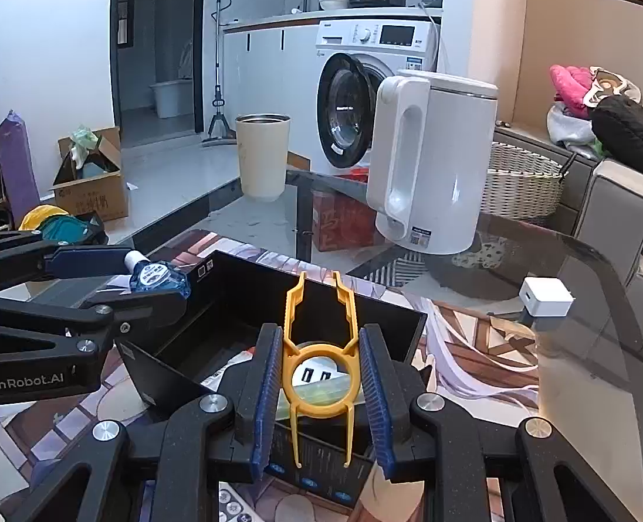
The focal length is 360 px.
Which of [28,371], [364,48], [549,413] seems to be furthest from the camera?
[364,48]

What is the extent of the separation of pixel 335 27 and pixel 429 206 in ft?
4.218

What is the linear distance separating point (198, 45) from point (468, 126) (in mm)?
2452

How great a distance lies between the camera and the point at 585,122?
888 mm

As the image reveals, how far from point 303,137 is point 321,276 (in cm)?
162.2

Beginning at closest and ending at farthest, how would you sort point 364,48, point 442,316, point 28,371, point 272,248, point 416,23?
1. point 28,371
2. point 442,316
3. point 272,248
4. point 416,23
5. point 364,48

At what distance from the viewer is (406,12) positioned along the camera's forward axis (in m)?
1.079

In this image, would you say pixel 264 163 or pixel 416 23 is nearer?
pixel 264 163

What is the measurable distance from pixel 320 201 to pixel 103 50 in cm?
153.9

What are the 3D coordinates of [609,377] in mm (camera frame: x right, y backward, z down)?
(292, -264, 121)

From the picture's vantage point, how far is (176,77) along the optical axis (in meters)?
3.477

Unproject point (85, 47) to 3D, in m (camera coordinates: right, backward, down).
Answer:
(-1.110, -1.195, -0.992)

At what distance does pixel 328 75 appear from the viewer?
1376mm

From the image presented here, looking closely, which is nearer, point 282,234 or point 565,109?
point 282,234

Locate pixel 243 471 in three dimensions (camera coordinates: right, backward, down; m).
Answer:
(-0.017, -0.067, 0.046)

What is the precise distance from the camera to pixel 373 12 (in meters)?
1.179

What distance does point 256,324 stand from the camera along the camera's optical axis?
304 millimetres

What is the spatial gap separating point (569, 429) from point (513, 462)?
24.5 centimetres

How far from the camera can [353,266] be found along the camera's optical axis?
418 millimetres

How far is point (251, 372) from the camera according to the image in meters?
0.093

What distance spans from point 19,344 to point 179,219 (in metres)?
0.423

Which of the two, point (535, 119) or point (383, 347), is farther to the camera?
point (535, 119)

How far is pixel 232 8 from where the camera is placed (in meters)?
2.062
